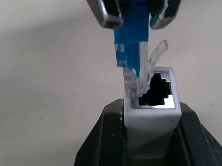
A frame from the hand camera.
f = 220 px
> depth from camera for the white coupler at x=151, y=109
7.1 cm
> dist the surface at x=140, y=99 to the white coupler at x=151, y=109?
0.5 cm
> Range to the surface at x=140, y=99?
7.3 cm
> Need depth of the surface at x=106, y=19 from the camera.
5.5 cm
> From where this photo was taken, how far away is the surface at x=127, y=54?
6.2 cm
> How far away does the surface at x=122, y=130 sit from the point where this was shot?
6.9 cm
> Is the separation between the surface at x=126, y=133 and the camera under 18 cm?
yes
